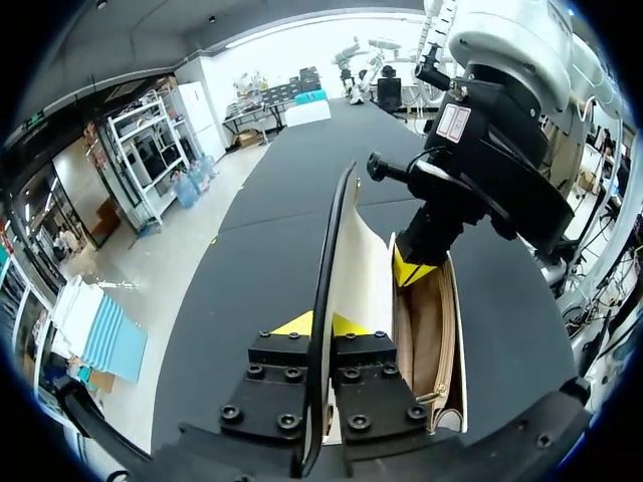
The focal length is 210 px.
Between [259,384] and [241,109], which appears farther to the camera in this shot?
[241,109]

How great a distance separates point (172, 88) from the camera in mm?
2934

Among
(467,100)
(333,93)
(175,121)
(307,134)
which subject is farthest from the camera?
(333,93)

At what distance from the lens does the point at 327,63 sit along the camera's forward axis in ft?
12.866

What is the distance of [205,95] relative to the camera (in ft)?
12.602

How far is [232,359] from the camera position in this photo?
0.266 meters

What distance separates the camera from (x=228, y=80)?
4034 mm

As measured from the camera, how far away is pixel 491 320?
21.8cm

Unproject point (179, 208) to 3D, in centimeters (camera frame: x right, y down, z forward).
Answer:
(-235.4, -51.3, 294.4)

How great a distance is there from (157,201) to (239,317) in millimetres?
3729

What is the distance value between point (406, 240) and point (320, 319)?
0.119m

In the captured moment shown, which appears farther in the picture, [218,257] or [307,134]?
[307,134]

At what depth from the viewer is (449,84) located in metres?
0.084

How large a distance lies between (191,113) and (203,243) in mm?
3503

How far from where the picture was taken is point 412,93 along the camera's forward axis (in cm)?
358.7

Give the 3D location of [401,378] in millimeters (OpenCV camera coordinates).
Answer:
(30, 53, 64)

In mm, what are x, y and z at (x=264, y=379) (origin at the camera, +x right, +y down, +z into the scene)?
(-22, 54, 67)

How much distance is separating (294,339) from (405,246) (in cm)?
12.9

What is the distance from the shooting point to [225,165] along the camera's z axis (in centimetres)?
397.0

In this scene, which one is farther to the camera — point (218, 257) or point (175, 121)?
point (175, 121)

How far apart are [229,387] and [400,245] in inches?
11.66

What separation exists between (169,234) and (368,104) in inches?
112.84

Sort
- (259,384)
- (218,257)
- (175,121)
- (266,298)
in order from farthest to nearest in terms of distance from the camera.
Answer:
1. (175,121)
2. (218,257)
3. (266,298)
4. (259,384)
